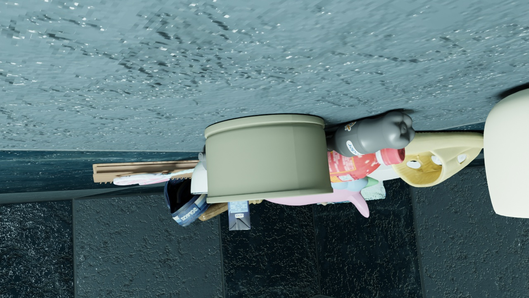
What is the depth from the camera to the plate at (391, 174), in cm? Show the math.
Edges: (368, 174), (420, 167)
Physical size across the view ≈ 11.2 cm
Size in the image = √((420 − 368)² + (174 − 167)²) = 52 px
Focal length ≈ 380 px
Distance = focal length × physical size ÷ size in the image = 380 × 11.2 ÷ 52 = 81.8 cm
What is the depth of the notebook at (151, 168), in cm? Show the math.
Edges: (93, 171), (193, 168)
Physical size across the view ≈ 18.9 cm
Size in the image = √((193 − 93)² + (171 − 168)²) = 100 px
Distance = focal length × physical size ÷ size in the image = 380 × 18.9 ÷ 100 = 71.8 cm
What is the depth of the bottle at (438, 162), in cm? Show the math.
Edges: (430, 159), (466, 157)
Physical size across the view ≈ 6.6 cm
Size in the image = √((466 − 430)² + (159 − 157)²) = 36 px
Distance = focal length × physical size ÷ size in the image = 380 × 6.6 ÷ 36 = 69.7 cm
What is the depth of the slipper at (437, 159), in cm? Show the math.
Edges: (392, 167), (483, 134)
Physical size across the view ≈ 14.5 cm
Size in the image = √((483 − 392)² + (167 − 134)²) = 97 px
Distance = focal length × physical size ÷ size in the image = 380 × 14.5 ÷ 97 = 56.8 cm
